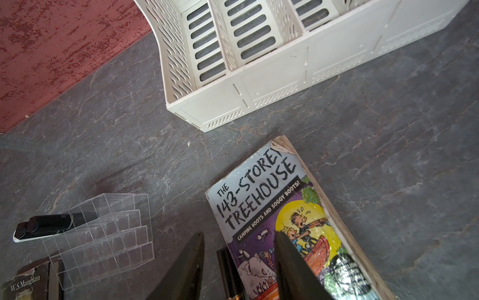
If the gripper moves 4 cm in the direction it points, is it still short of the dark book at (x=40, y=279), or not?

Yes

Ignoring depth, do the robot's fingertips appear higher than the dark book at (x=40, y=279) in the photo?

Yes

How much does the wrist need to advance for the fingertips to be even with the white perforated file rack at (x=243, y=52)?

About 25.1 cm

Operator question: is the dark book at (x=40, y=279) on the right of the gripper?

No

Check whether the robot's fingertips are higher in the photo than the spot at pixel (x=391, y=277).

Yes

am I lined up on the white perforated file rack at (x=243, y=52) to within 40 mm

No

